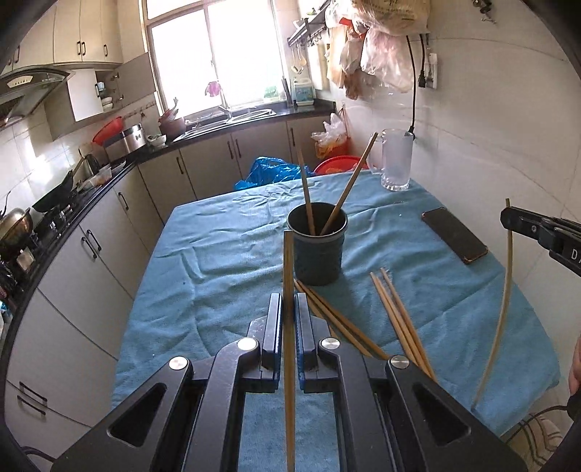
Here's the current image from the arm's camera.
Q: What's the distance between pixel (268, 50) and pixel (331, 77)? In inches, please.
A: The distance of pixel (268, 50) from pixel (331, 77) is about 38.8 in.
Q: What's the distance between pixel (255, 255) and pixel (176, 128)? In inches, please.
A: The distance of pixel (255, 255) from pixel (176, 128) is about 64.8 in.
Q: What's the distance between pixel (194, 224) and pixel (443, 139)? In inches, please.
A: The distance of pixel (194, 224) from pixel (443, 139) is about 29.8 in.
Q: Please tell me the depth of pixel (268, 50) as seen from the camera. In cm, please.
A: From the viewpoint of this photo, pixel (268, 50) is 140.7 cm away.
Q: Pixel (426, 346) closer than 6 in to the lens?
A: no
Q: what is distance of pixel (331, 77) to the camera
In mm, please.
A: Pixel (331, 77) appears at a camera distance of 959 mm.
